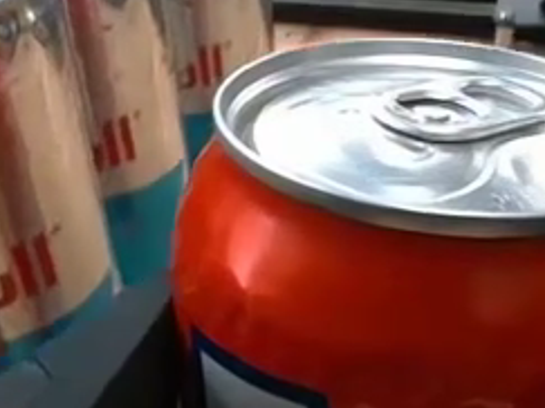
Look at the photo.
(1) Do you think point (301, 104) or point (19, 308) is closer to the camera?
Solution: Point (301, 104), I think.
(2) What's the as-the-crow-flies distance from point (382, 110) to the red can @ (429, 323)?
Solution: 2.9 centimeters or so.
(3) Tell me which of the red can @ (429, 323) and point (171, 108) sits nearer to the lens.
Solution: Looks like the red can @ (429, 323).
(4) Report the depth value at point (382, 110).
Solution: Close to 8.8 centimeters.
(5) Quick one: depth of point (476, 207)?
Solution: Approximately 7.2 centimeters.
